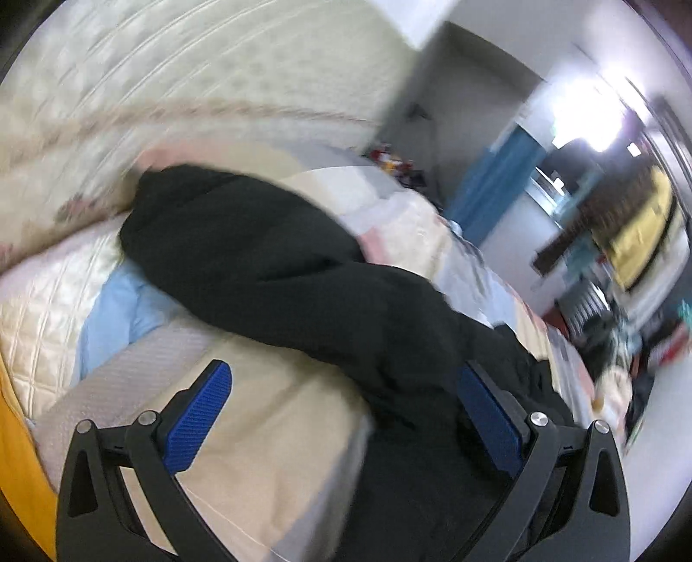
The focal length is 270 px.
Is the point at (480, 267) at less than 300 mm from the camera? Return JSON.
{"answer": false}

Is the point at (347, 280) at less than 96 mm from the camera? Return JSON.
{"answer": false}

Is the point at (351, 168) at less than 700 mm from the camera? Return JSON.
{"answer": true}

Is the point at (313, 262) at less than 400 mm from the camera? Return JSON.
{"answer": true}

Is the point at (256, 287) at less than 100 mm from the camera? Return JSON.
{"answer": false}

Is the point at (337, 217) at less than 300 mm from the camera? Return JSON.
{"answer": false}

